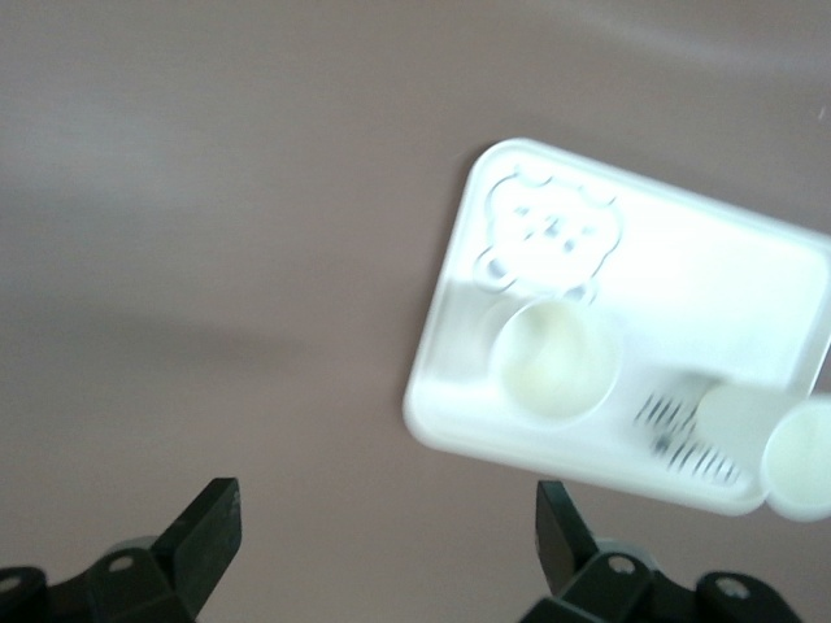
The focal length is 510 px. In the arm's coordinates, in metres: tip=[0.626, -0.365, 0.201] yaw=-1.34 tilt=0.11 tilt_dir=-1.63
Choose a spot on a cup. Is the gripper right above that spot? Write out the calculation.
Cup: pixel (555, 356)
Spot straight below the gripper: (375, 372)
Error right in the image ≈ 0.130 m
Error up in the image ≈ 0.006 m
Image right, in the arm's axes = (cos(yaw), sin(yaw)) = (cos(-1.34), sin(-1.34)) = (0.229, -0.973)
Image up, in the arm's axes = (-sin(yaw), cos(yaw)) = (0.973, 0.229)
Move = error right · image right + error up · image up = 0.130 · (0.229, -0.973) + 0.006 · (0.973, 0.229) = (0.036, -0.125) m
Target = tip + move = (0.626, -0.365) + (0.036, -0.125) = (0.662, -0.490) m
Length of the move = √(0.036² + (-0.125)²) = 0.130 m
Lined up (within 0.02 m)? 0.130 ≥ 0.02, so no
